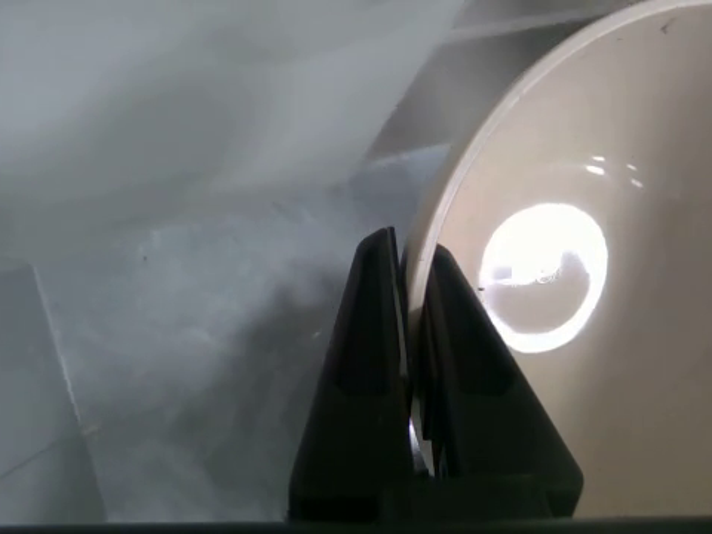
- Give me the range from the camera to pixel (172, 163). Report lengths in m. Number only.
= 0.407
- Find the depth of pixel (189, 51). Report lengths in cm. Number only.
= 25.8
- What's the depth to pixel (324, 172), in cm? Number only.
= 59.1
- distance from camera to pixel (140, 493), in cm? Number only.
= 67.5
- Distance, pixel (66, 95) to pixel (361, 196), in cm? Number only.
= 54.1
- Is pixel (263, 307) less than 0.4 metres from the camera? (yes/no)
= no
